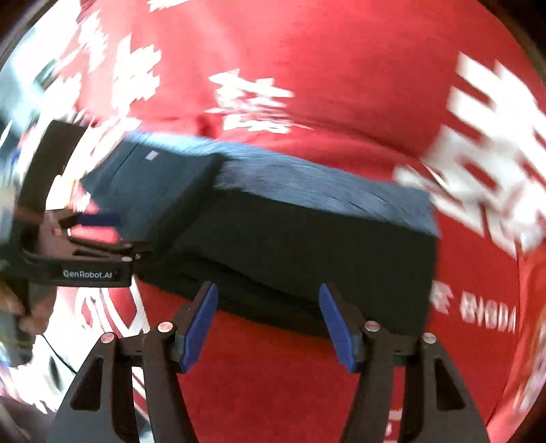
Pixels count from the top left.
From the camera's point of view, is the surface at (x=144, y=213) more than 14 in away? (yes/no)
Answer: No.
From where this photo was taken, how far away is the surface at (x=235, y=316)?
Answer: 7.7 in.
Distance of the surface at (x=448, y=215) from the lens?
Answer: 8.1 in.
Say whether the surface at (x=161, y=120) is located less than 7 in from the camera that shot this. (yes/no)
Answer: No.
